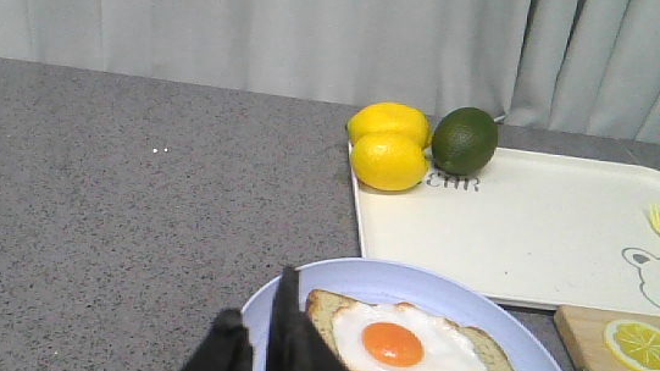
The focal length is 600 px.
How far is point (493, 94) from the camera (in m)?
0.768
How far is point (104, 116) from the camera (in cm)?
67.8
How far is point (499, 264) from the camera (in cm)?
53.5
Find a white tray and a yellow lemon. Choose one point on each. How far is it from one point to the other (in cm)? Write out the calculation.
White tray: pixel (539, 231), depth ≈ 58.4 cm
Yellow lemon: pixel (387, 160), depth ≈ 57.9 cm
Difference in the image plane ≈ 16.3 cm
Depth difference = 58.4 - 57.9 = 0.5 cm
Straight-line distance = sqrt(difference in the image plane^2 + depth difference^2) = sqrt(16.3^2 + 0.5^2) = 16.3 cm
